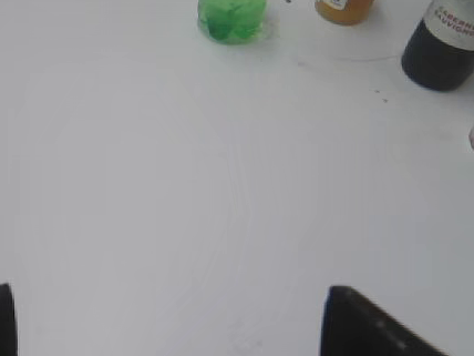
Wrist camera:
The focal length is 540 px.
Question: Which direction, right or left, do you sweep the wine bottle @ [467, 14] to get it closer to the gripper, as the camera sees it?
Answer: left

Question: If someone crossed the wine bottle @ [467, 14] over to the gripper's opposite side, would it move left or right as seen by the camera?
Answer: left

